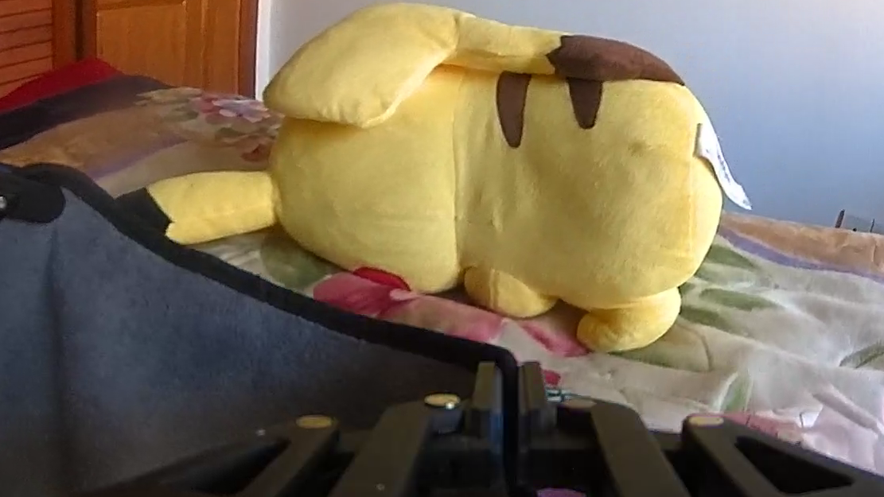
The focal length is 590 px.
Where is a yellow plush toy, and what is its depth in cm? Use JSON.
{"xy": [536, 170], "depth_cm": 42.5}
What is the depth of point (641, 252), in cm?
40.4
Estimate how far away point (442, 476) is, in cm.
8.9
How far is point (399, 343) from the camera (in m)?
0.167
